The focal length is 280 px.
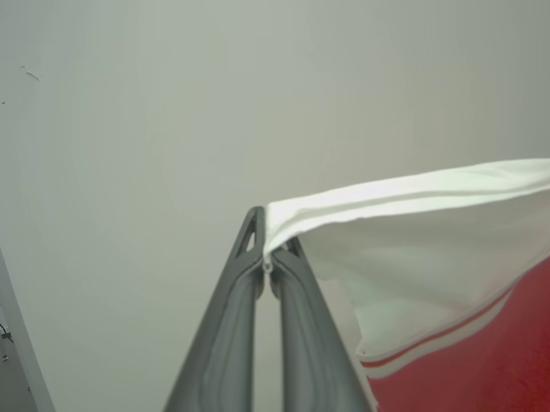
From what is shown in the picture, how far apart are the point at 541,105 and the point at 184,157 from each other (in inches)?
23.41

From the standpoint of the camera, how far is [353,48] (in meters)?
0.404

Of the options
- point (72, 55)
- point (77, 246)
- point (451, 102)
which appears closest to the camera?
point (72, 55)

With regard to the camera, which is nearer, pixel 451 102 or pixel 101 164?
pixel 101 164

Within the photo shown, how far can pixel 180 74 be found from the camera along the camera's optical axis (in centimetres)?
37.3

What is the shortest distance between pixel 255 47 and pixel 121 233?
13.05 inches

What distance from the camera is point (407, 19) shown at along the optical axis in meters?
0.411

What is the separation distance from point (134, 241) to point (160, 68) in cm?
25.0

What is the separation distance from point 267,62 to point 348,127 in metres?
0.152

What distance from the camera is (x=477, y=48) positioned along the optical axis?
0.433 meters

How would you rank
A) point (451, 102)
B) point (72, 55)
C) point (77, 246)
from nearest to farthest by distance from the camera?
point (72, 55) → point (77, 246) → point (451, 102)

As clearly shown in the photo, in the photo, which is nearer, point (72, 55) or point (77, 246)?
point (72, 55)

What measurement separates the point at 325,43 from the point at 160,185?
0.314m

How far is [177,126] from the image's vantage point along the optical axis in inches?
15.13

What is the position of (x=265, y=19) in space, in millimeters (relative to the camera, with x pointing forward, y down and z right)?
(379, -263, -13)

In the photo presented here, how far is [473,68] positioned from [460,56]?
0.093 ft

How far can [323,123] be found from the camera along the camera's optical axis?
41.6 cm

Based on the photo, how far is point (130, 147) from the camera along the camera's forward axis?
15.02 inches

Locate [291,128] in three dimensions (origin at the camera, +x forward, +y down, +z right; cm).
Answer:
(41.0, -11.5, 2.4)

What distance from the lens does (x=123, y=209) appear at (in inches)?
15.49

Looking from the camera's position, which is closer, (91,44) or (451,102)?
(91,44)

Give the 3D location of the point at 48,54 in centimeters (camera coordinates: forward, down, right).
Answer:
(34.5, -20.8, -31.0)

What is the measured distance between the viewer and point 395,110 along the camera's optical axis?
429mm
